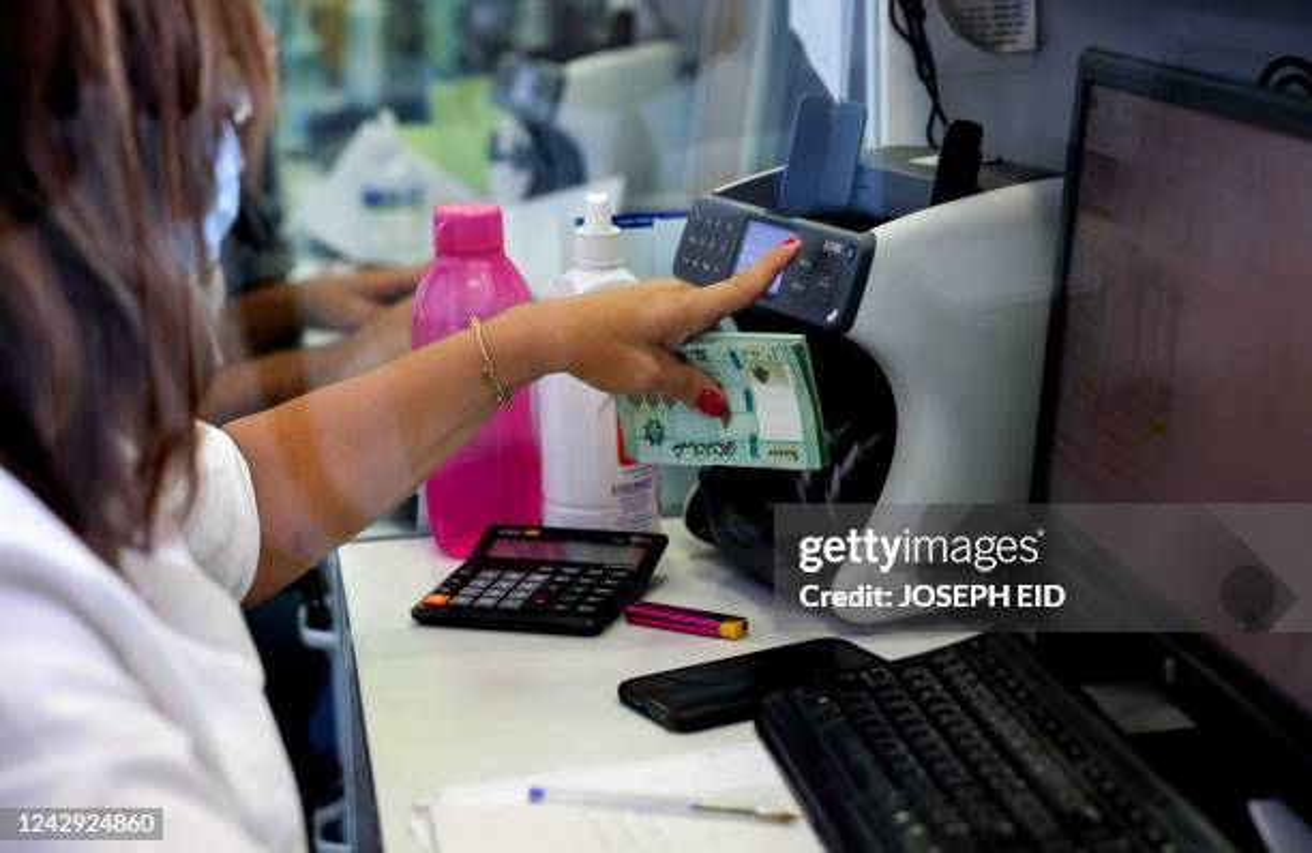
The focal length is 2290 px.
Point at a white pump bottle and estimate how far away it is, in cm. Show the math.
Location: (592, 412)
Edges: (588, 198), (592, 528)
Span in pixels = sqrt((592 - 588)**2 + (528 - 198)**2) = 330 px
Real span ~ 22.7 cm
Depth = focal length * real span / span in pixels = 2290 * 22.7 / 330 = 157.5 cm
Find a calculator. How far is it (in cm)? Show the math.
Location: (543, 581)
Edges: (414, 605), (659, 558)
Span in pixels = sqrt((659 - 414)**2 + (605 - 558)**2) = 249 px
Real span ~ 16.3 cm
Depth = focal length * real span / span in pixels = 2290 * 16.3 / 249 = 149.9 cm
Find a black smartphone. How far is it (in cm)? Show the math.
Location: (736, 682)
Edges: (624, 704), (875, 654)
Span in pixels = sqrt((875 - 624)**2 + (704 - 654)**2) = 256 px
Real span ~ 15.2 cm
Depth = focal length * real span / span in pixels = 2290 * 15.2 / 256 = 136.0 cm
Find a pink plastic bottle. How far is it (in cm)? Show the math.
Location: (511, 431)
Edges: (464, 204), (476, 543)
Span in pixels = sqrt((476 - 464)**2 + (543 - 204)**2) = 339 px
Real span ~ 23.8 cm
Depth = focal length * real span / span in pixels = 2290 * 23.8 / 339 = 160.8 cm
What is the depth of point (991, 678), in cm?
128.8
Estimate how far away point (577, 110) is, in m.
2.04
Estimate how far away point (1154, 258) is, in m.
1.30
